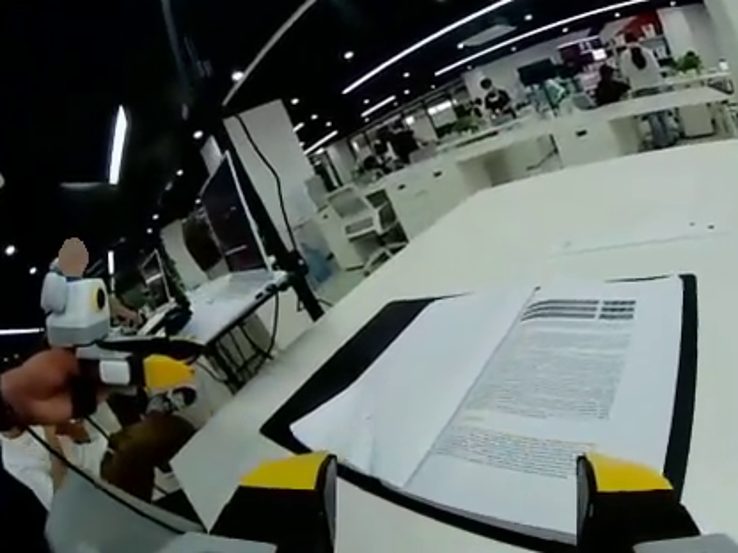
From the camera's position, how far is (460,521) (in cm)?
21.6

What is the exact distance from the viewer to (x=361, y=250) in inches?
147.41

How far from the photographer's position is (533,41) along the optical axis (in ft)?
16.339

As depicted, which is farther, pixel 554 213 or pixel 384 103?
pixel 384 103

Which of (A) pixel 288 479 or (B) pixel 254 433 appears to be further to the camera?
(B) pixel 254 433

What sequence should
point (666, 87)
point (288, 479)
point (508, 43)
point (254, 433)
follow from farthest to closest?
point (508, 43) → point (666, 87) → point (254, 433) → point (288, 479)

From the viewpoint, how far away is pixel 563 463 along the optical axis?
0.202 metres

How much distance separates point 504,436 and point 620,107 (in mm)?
2900

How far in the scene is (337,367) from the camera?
1.754 feet

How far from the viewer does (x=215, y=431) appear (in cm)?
54.9

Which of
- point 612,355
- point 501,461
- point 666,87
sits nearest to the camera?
point 501,461

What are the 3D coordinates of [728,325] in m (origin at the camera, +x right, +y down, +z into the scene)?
(0.306, 0.038, 0.211)

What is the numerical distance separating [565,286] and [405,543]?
13.04 inches

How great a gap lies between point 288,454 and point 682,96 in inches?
115.76

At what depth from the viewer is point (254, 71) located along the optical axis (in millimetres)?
3899

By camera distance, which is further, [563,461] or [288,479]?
[563,461]

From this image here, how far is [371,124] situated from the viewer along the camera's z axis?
18.153 ft

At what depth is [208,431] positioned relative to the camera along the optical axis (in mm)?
563

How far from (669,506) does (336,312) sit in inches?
28.61

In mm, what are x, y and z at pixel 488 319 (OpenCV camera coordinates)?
(142, 52, 430)

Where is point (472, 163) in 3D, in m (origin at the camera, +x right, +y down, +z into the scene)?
(0.787, -0.900, 2.787)

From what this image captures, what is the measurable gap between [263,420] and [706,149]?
1.100m

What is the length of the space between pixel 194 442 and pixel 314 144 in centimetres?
558.8
